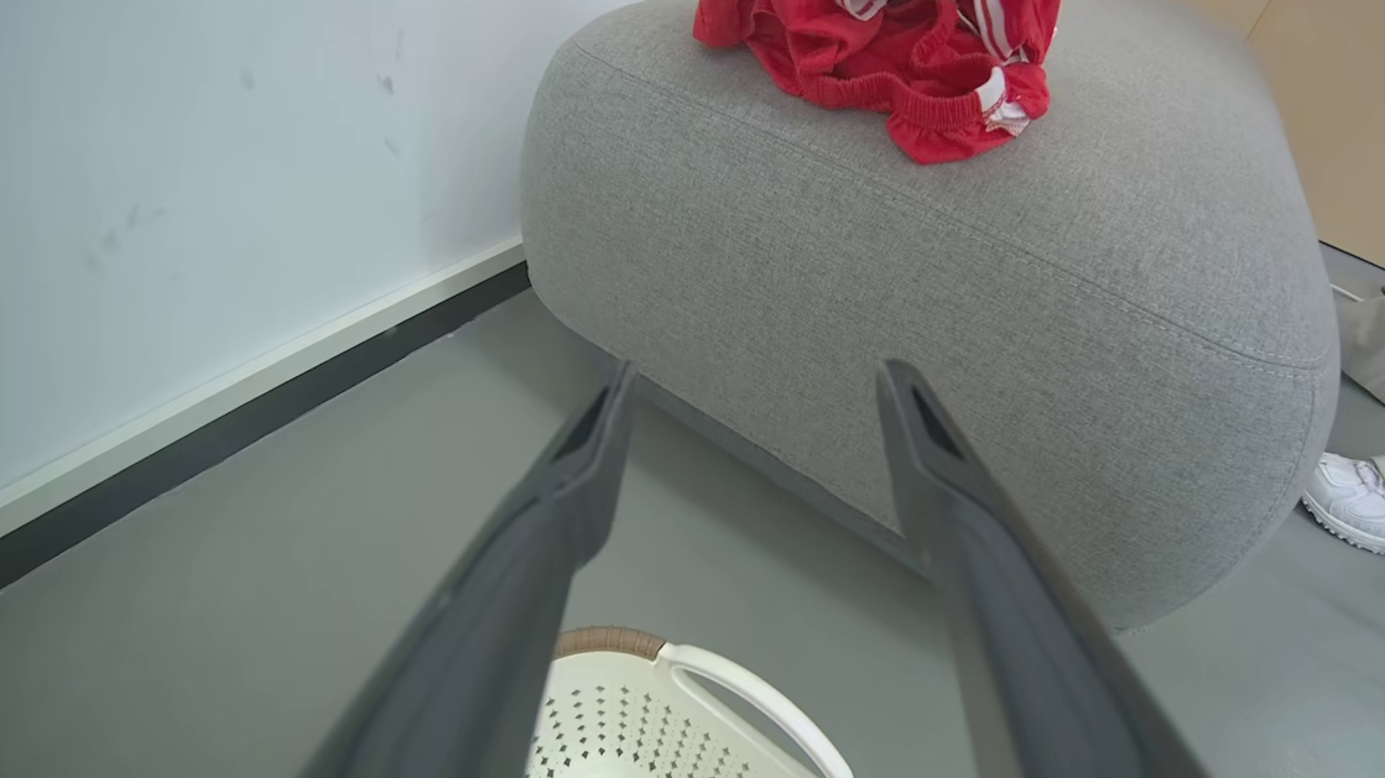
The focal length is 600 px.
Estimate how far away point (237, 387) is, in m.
0.429
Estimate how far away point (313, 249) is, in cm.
44.2
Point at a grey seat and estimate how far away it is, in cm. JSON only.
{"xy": [949, 259], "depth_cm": 32.3}
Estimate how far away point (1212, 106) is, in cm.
44.4
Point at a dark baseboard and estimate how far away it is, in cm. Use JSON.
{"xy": [208, 431], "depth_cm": 42.8}
